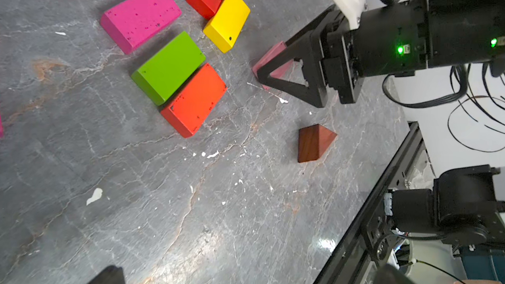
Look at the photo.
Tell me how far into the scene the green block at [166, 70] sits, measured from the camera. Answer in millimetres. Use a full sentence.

The green block at [166, 70] sits 211 mm from the camera.

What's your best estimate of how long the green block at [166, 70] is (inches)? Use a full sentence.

Along its longest axis, the green block at [166, 70] measures 2.4 in.

